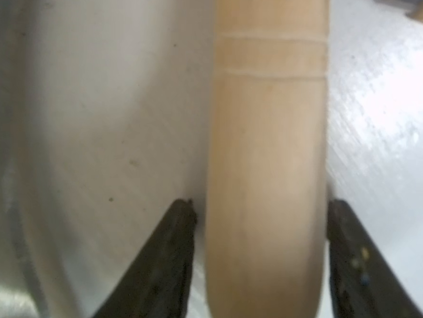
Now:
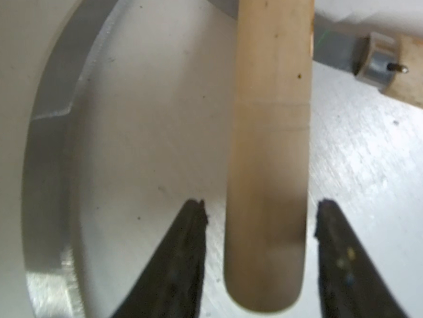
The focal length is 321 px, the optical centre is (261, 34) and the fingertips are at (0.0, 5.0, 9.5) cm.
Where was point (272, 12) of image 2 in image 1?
out of view
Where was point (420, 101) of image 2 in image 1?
out of view
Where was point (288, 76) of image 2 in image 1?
out of view
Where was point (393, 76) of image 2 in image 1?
out of view
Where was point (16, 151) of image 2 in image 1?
out of view
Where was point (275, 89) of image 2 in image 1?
[252, 16]
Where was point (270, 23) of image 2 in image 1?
out of view
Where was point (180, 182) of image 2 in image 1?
[157, 154]
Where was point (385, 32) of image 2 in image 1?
out of view
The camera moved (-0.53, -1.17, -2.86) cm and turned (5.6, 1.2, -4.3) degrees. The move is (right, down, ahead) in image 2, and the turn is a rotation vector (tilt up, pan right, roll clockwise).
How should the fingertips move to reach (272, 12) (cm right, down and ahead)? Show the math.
Match in image 1: out of view, so can't triangulate
Depth by eye ≈ 9.1 cm
Right of the camera = (x - centre x) · depth / focal length = (272 - 261) · 9.1 / 321 = 0.3 cm
Down from the camera = (y - centre y) · depth / focal length = (12 - 34) · 9.1 / 321 = -0.6 cm
Offset = (right, down, depth) - fingertips = (0.3, -0.6, 9.1) - (0.0, 5.0, 9.5) = (0.3, -5.6, -0.4) cm
Is that point where the fingertips would close? no
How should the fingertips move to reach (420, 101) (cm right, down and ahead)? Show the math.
Match in image 1: out of view, so can't triangulate
Depth by eye ≈ 10.3 cm
Right of the camera = (x - centre x) · depth / focal length = (420 - 261) · 10.3 / 321 = 5.1 cm
Down from the camera = (y - centre y) · depth / focal length = (101 - 34) · 10.3 / 321 = 2.1 cm
Offset = (right, down, depth) - fingertips = (5.1, 2.1, 10.3) - (0.0, 5.0, 9.5) = (5.1, -2.9, 0.8) cm
Is that point where the fingertips would close? no
